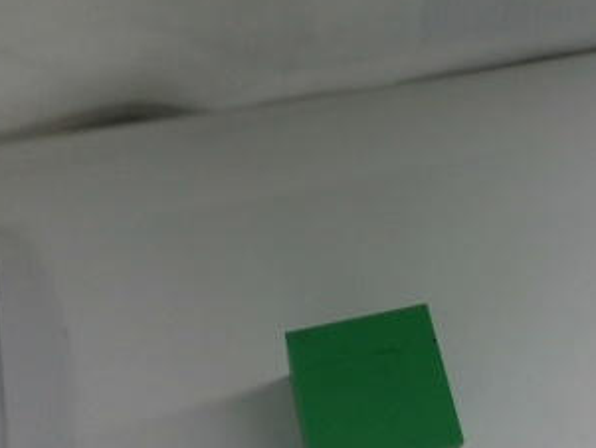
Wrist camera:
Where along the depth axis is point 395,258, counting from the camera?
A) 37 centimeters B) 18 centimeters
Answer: A)
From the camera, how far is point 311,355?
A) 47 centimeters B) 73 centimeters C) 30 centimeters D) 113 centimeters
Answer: C)
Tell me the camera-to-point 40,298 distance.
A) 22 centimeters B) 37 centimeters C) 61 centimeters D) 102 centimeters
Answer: B)
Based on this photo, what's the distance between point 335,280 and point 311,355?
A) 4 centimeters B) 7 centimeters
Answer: B)
